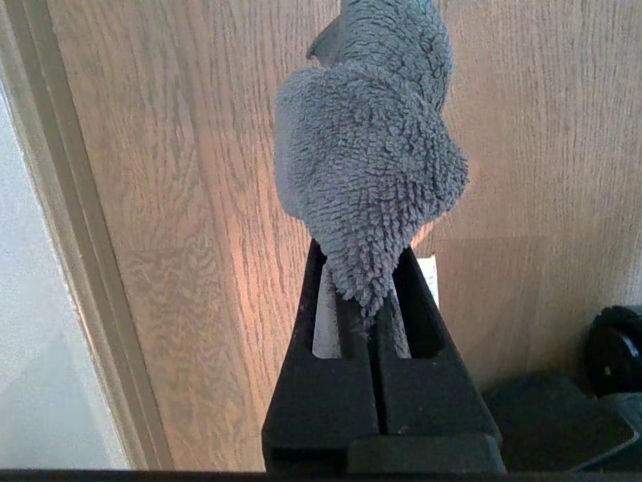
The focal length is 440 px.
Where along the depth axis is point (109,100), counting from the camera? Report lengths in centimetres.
42.7 cm.
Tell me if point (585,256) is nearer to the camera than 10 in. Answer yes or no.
No.
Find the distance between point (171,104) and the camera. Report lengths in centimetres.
43.1 cm.
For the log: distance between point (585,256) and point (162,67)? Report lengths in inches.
19.6 in.
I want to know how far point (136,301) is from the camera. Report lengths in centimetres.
51.8 cm.
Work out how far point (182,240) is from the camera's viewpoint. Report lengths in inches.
19.2 in.
